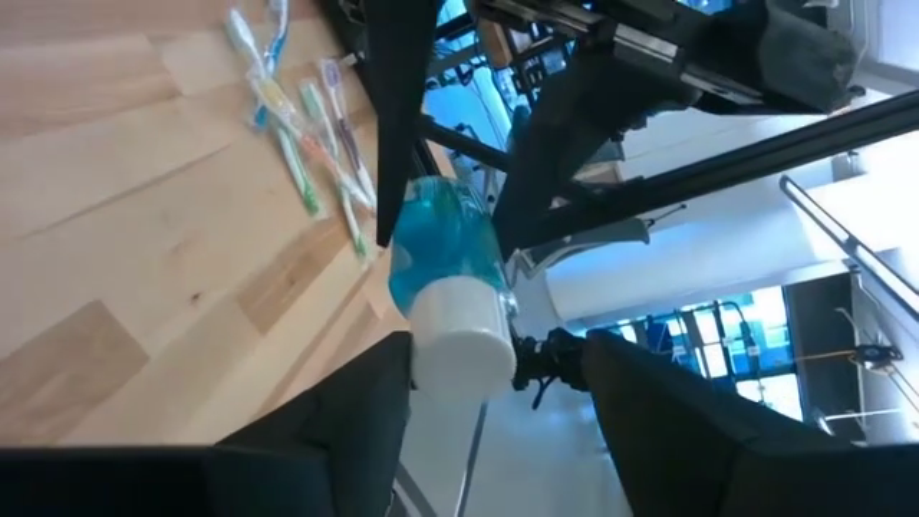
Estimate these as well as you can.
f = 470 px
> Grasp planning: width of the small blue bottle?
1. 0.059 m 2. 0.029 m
2. 0.029 m
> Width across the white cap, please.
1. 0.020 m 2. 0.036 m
1. 0.020 m
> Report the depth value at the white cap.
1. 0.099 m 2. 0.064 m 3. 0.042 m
1. 0.099 m
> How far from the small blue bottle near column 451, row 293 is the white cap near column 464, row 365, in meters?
0.016 m
